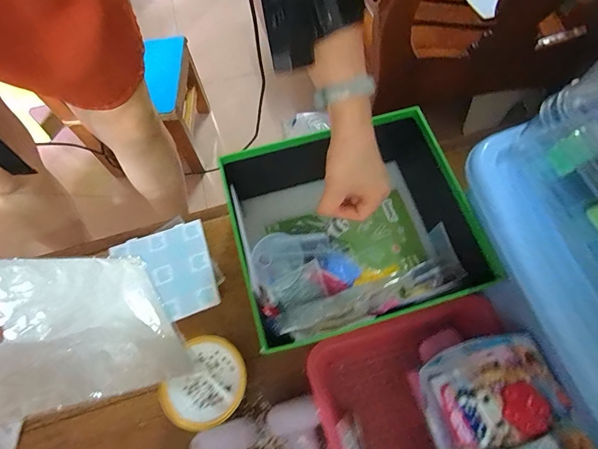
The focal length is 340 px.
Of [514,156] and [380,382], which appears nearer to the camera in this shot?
[514,156]

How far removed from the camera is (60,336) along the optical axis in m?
0.265

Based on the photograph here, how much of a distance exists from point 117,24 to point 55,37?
0.072m

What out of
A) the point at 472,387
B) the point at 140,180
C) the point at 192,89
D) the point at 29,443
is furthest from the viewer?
the point at 192,89

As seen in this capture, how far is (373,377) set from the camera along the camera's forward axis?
1.527 feet

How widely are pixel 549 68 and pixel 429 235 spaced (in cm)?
55.6

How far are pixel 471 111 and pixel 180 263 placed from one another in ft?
2.837

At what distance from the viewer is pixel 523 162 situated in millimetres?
352

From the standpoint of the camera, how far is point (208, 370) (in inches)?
18.07

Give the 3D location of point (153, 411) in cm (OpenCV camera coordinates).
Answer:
(-19.6, 25.2, 46.2)

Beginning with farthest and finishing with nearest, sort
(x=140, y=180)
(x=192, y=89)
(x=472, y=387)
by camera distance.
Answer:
(x=192, y=89), (x=140, y=180), (x=472, y=387)

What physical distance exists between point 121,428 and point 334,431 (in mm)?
283

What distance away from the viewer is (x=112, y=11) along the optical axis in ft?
1.328

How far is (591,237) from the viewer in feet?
1.038

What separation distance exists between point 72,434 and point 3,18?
486mm

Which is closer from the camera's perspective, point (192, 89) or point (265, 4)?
point (265, 4)

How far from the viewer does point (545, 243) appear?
32.2 centimetres

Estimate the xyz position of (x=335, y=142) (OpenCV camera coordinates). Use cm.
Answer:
(3.5, -7.9, 32.8)

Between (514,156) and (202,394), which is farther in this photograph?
(202,394)

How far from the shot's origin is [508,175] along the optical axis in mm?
353

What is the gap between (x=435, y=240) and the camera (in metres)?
0.517

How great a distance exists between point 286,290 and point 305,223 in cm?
13.7

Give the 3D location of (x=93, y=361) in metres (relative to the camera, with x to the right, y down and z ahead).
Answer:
(-0.152, 0.102, 0.255)
